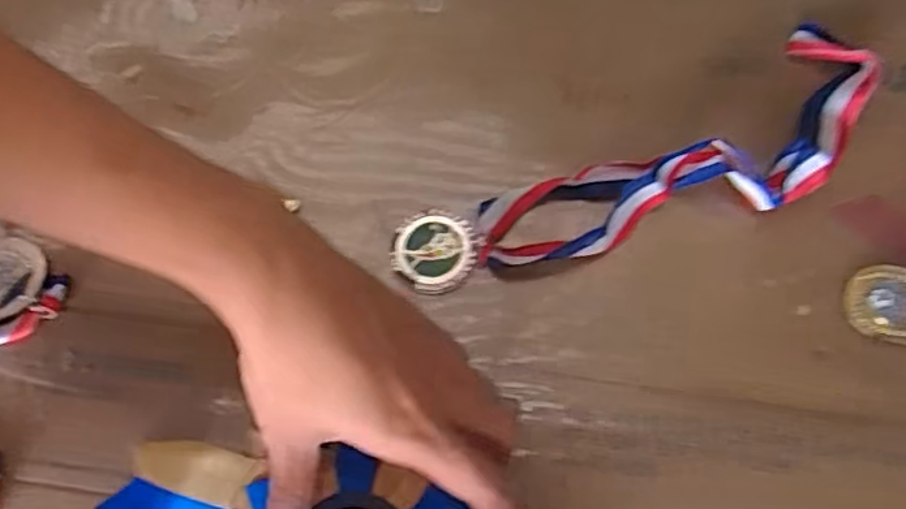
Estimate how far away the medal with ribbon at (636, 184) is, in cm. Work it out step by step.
Edge pixels: (414, 292), (881, 63)
Real size: about 28.3 cm
Apparent size = sqrt((881 - 414)^2 + (292 - 63)^2) = 520 px
Focal length: about 750 px
Depth = focal length * real size / apparent size = 750 * 28.3 / 520 = 40.8 cm
